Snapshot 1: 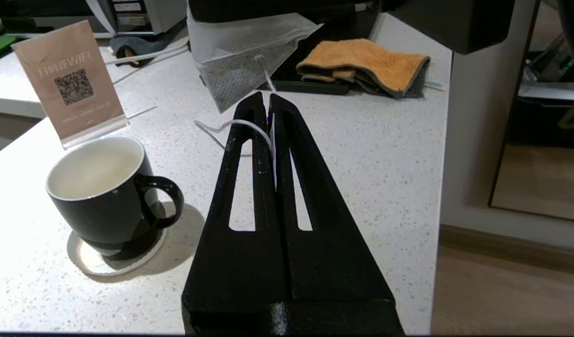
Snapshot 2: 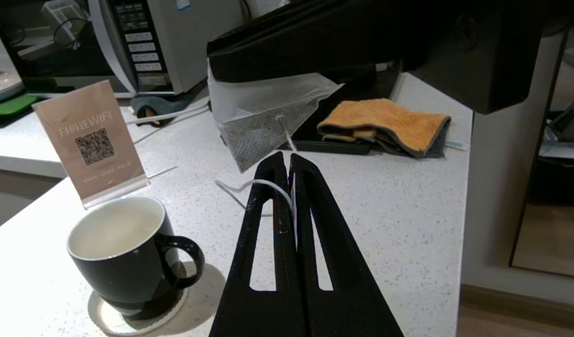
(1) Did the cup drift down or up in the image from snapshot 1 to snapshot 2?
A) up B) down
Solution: B
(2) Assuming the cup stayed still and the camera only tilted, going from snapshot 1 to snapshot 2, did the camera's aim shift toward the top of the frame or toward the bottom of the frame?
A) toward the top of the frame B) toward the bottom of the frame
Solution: A
